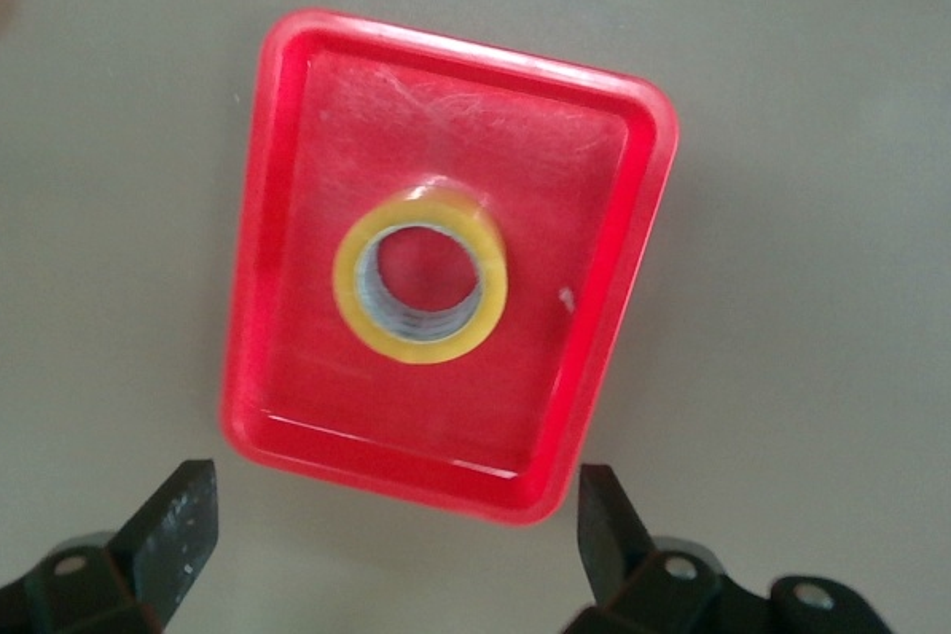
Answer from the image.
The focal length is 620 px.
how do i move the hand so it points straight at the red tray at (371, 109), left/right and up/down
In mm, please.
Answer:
Left 36mm; up 127mm
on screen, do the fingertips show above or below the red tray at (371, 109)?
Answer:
Below
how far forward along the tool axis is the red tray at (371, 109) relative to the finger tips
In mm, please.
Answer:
269mm
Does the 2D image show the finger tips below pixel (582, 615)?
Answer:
No
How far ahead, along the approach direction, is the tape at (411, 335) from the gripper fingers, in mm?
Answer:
253mm
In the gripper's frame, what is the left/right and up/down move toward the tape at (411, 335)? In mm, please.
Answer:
Left 10mm; down 24mm
